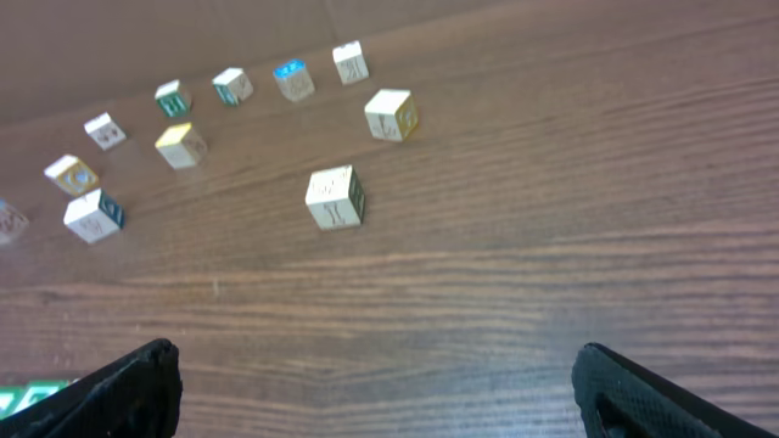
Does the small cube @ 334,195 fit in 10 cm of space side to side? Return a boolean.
True

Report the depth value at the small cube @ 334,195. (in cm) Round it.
26 cm

